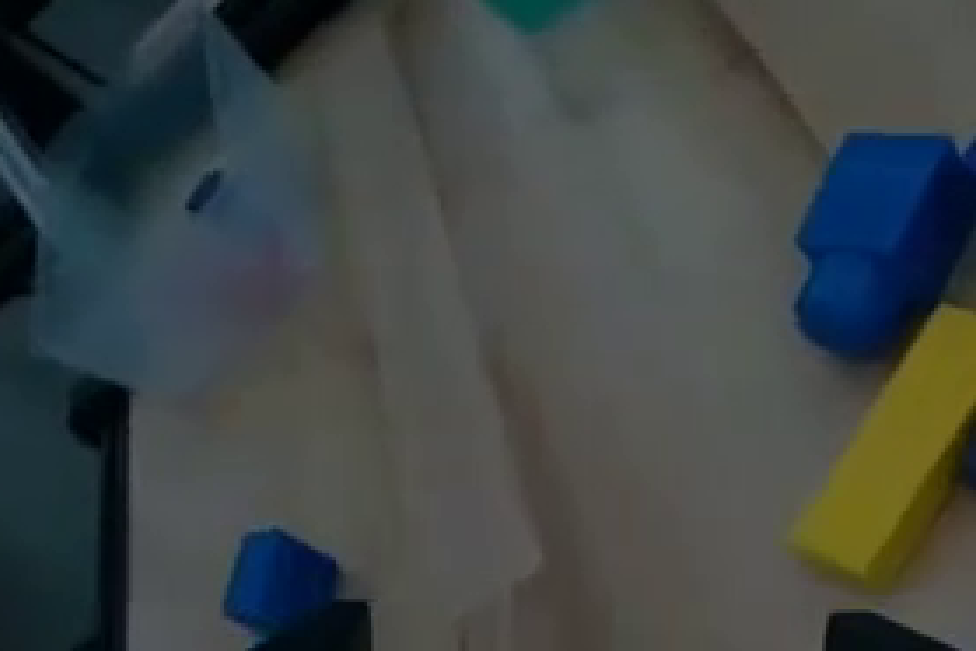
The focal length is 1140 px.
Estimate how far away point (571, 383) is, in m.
0.39
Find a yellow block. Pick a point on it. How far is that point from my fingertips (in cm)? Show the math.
Where the fingertips would meet: at (611, 647), depth: about 10.9 cm
Yellow block: at (862, 530), depth: about 28.4 cm
Ahead = object depth - fingertip depth = 28.4 - 10.9 = 17.5 cm
Right of the fingertips: about 8.0 cm
Down from the fingertips: about 0.1 cm
Total distance = sqrt(ahead^2 + right^2 + down^2) = sqrt(17.5^2 + 8.0^2 + 0.1^2) = 19.2 cm
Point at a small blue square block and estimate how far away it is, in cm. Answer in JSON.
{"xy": [288, 572], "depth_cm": 39.3}
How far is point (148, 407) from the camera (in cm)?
55.7
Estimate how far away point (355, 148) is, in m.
0.55
